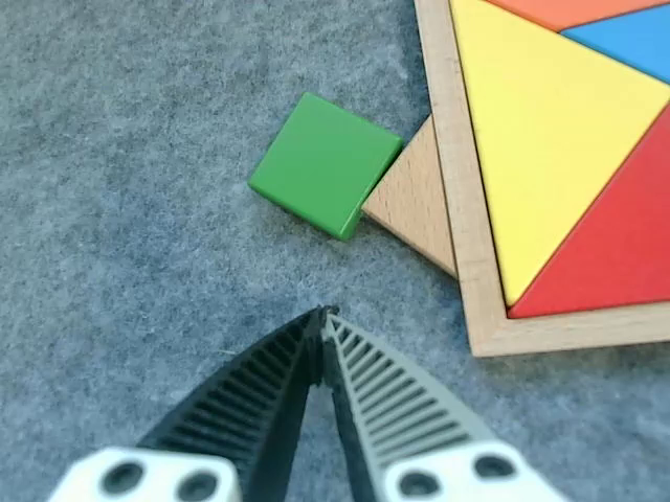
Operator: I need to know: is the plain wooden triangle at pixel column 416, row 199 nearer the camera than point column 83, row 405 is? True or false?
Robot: true
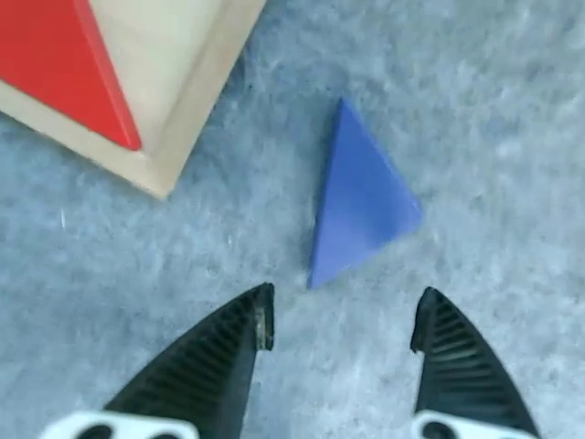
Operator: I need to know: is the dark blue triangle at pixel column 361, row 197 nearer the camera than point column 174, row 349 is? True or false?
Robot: false
